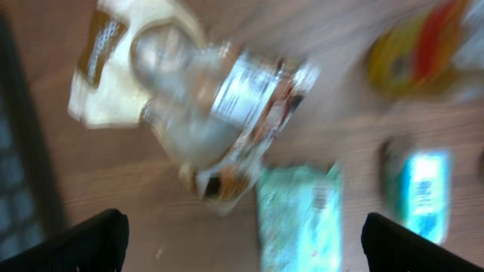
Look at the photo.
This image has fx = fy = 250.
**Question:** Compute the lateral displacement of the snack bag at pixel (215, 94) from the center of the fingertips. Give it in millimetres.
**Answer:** Roughly 23 mm left.

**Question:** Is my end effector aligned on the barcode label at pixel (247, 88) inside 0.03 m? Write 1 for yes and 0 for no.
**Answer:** 1

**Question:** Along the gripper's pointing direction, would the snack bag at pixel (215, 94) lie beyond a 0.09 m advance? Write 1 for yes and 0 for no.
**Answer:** 1

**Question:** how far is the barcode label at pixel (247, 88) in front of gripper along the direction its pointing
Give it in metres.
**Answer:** Roughly 0.130 m ahead of the tips.

